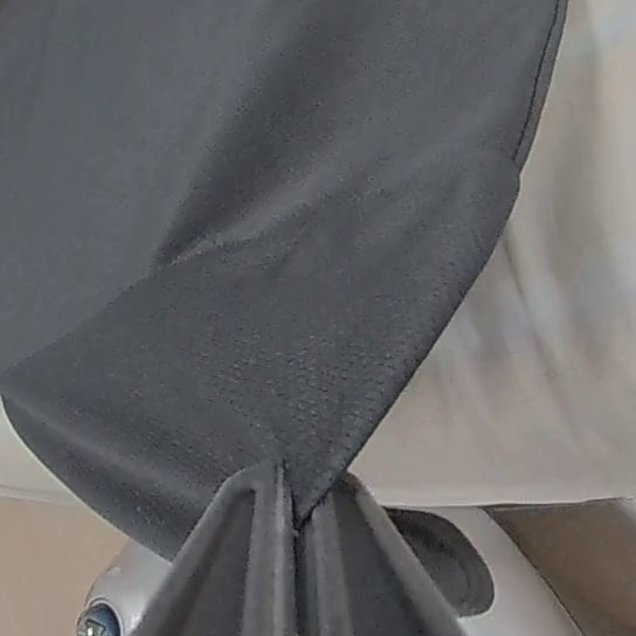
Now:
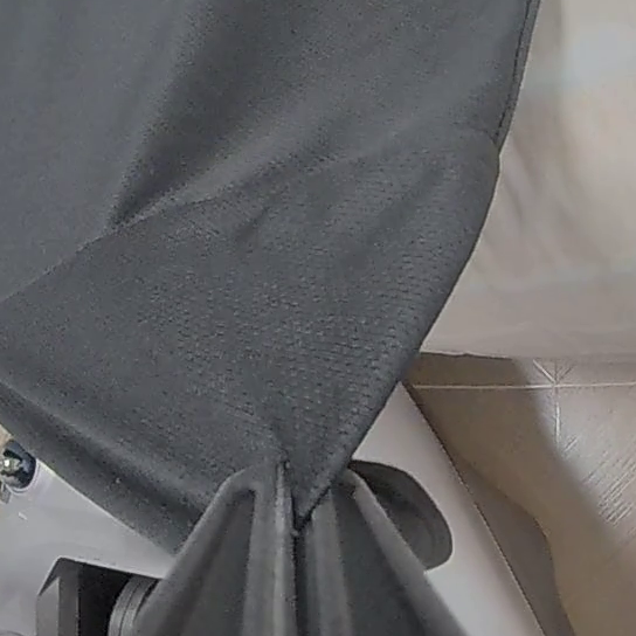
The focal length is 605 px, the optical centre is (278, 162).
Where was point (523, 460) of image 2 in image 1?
[633, 574]
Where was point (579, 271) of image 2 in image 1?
out of view
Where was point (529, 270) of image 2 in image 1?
out of view
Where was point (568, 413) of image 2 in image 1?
out of view
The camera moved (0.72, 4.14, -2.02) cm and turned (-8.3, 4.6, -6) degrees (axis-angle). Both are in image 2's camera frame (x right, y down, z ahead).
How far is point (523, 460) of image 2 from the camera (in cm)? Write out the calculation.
Same point in image 1: (633, 574)
Lens distortion: too large to triangulate
Estimated depth ≈ 49.5 cm
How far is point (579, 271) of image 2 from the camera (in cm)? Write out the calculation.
Same point in image 1: out of view, so can't triangulate
Estimated depth ≈ 18.6 cm
